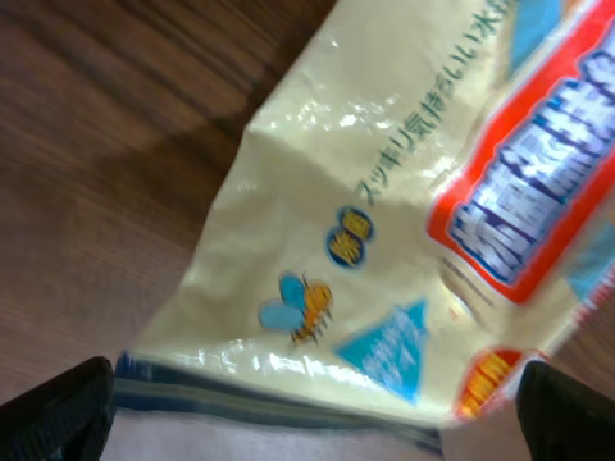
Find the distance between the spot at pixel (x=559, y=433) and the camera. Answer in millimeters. 79 millimeters.
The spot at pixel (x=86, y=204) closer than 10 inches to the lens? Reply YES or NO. YES.
